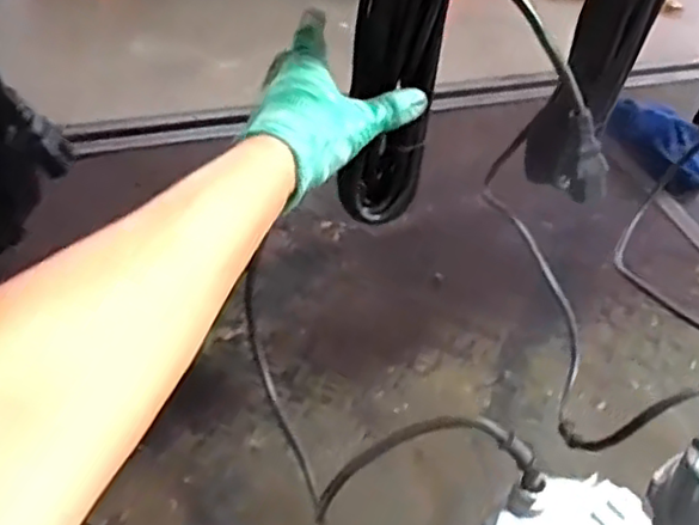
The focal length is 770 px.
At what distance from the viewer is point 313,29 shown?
58.3 centimetres

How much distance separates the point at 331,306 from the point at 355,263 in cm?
9.3

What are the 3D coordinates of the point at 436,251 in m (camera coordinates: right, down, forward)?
(0.135, -0.019, 1.151)

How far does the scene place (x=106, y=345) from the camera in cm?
37.0

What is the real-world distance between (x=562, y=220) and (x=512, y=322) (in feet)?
0.876

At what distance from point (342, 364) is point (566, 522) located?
20.26 inches

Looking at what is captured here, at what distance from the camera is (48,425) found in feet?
1.107

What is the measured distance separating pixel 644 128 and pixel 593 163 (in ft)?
3.001

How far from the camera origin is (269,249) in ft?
3.684

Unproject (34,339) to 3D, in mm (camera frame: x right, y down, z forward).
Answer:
(-132, 31, 352)

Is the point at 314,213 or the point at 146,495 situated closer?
the point at 146,495

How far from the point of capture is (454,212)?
117.5 cm

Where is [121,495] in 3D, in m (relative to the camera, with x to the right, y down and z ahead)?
(-0.236, 0.244, 0.877)

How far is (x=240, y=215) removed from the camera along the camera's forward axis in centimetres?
45.5

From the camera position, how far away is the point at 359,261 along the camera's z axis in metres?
1.141

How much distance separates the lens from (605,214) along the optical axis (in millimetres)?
1216

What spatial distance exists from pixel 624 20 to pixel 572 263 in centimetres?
69.9

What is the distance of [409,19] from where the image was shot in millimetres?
531

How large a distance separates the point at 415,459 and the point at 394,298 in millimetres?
296
